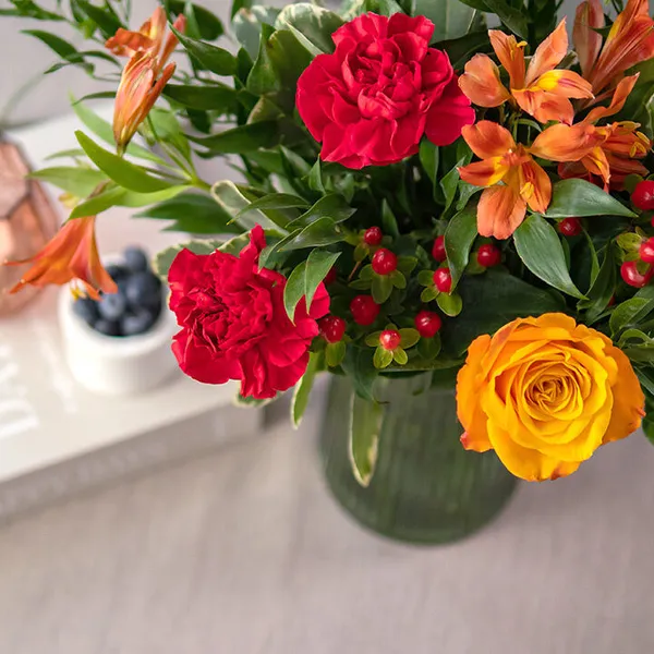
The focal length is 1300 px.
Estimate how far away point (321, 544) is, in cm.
91.0
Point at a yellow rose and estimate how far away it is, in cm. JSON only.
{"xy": [546, 396], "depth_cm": 55.1}
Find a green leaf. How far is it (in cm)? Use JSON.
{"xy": [494, 306], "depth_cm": 62.6}
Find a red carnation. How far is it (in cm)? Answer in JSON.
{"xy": [382, 92], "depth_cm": 54.0}
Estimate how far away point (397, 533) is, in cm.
90.6
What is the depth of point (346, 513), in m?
0.93
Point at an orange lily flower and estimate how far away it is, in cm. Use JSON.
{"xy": [142, 72], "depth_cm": 56.1}
